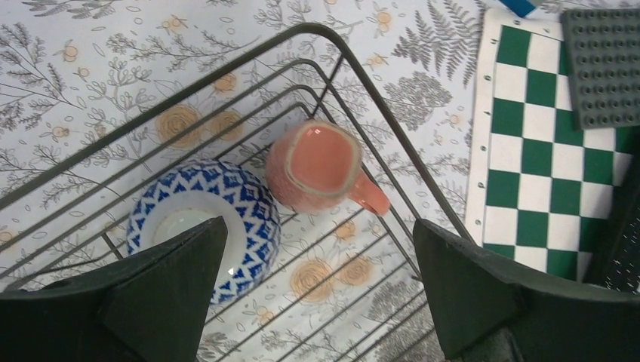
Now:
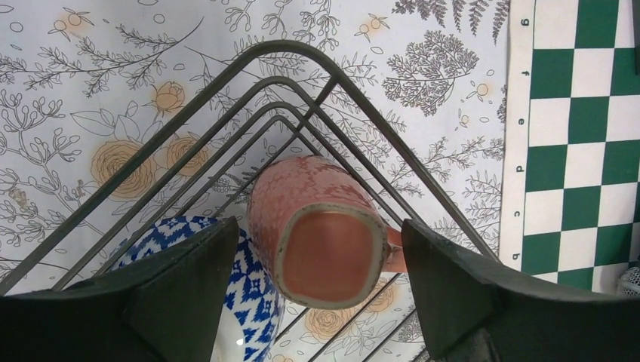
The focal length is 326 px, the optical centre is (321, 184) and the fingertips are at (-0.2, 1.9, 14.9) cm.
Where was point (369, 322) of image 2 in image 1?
[345, 293]
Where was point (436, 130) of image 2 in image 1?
[416, 143]
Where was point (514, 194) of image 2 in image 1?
[475, 205]
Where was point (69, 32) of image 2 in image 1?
[170, 29]
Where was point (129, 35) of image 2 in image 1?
[208, 37]
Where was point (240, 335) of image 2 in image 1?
[241, 255]
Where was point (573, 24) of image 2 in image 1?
[524, 86]
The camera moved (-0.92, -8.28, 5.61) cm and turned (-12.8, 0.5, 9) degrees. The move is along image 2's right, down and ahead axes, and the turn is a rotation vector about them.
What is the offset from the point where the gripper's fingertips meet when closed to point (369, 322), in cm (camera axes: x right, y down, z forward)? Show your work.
In image 1: (345, 293)
Lens distortion: small
Without the rotation = (345, 293) rotated by (12.8, -0.5, -9) degrees = (352, 212)
Disparity in y = 212 - 322 = -110 px
Pixels from centre = 212 - 184 = 28 px
Depth = (focal length × move down - pixels from centre × move ahead) / disparity = (326 × (-8.28) - 28 × 5.61) / (-110) = (-2699.28 - 157.08) / (-110) = -2856.36 / (-110) = 26.0 cm
Right of the camera = (x - centre x) × depth / focal length = (369 - 321) × 26.0 / 326 = 3.8 cm
Down from the camera = (y - centre y) × depth / focal length = (322 - 184) × 26.0 / 326 = 11.0 cm
From the fingertips = (right, down, depth) - fingertips = (3.8, 11.0, 26.0) - (-0.2, 1.9, 14.9) = (4.0, 9.1, 11.1) cm
Between the fingers? no
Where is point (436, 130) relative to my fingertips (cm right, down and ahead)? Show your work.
In image 1: (416, 143)
Lens distortion: small
Without the rotation = (416, 143) rotated by (12.8, -0.5, -9) degrees = (405, 51)
Disparity in y = 51 - 130 = -79 px
Pixels from centre = 51 - 184 = -133 px
Depth = (focal length × move down - pixels from centre × move ahead) / disparity = (326 × (-8.28) - (-133) × 5.61) / (-79) = (-2699.28 - (-746.13)) / (-79) = -1953.15 / (-79) = 24.7 cm
Right of the camera = (x - centre x) × depth / focal length = (436 - 321) × 24.7 / 326 = 8.7 cm
Down from the camera = (y - centre y) × depth / focal length = (130 - 184) × 24.7 / 326 = -4.1 cm
From the fingertips = (right, down, depth) - fingertips = (8.7, -4.1, 24.7) - (-0.2, 1.9, 14.9) = (8.9, -6.0, 9.8) cm
Between the fingers? no
